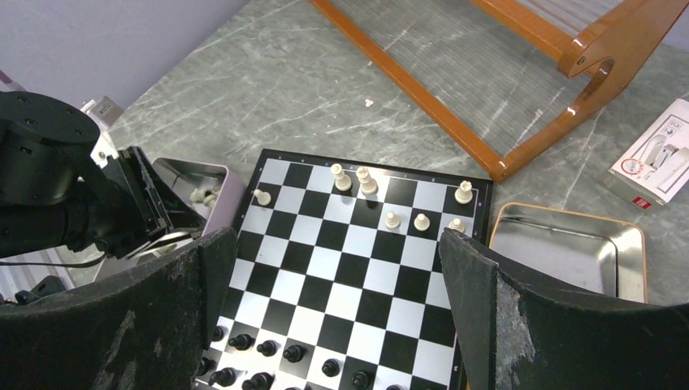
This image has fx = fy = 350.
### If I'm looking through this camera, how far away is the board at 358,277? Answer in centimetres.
36.2

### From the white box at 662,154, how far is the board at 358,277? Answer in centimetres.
31.3

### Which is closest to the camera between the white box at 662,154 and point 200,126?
white box at 662,154

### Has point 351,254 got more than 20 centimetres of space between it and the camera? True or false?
True.

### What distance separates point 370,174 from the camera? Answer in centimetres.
40.7

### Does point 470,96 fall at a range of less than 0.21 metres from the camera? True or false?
False.

